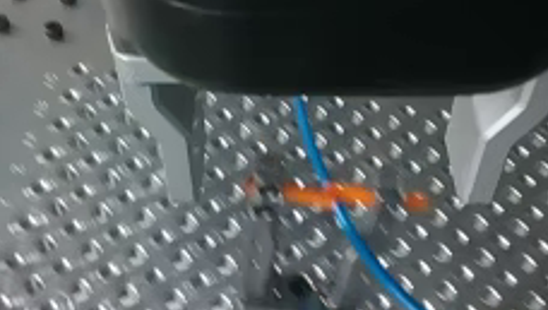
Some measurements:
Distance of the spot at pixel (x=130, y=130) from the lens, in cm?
I'd estimate 37.2cm.
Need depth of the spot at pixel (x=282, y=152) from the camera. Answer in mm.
I'd estimate 373mm.
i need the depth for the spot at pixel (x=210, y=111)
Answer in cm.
Approximately 38.6cm.
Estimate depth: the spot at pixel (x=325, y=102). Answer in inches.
The camera is 15.8in from the spot at pixel (x=325, y=102).
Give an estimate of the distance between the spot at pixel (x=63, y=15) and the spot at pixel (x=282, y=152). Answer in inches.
Close to 6.1in.
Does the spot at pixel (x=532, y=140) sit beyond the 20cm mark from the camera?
Yes
